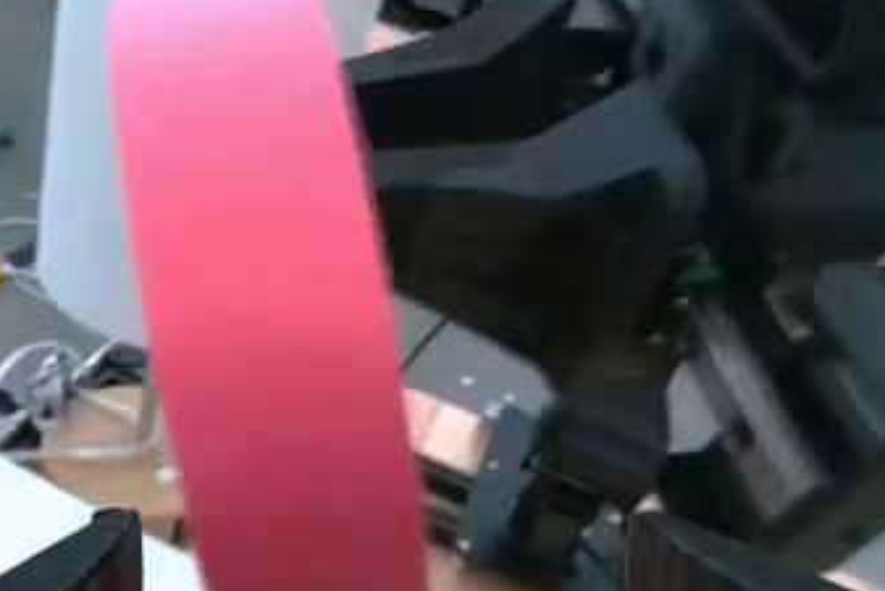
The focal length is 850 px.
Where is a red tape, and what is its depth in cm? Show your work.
Pixel: (266, 292)
Opposite edges: (152, 367), (393, 327)
Size in pixels = √((393 - 152)² + (367 - 327)²) = 244 px
True size ≈ 2.4 cm
Distance = focal length · true size / size in pixels = 850 · 2.4 / 244 = 8.4 cm
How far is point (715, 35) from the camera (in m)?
0.156
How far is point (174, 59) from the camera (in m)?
0.091
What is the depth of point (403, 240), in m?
0.159
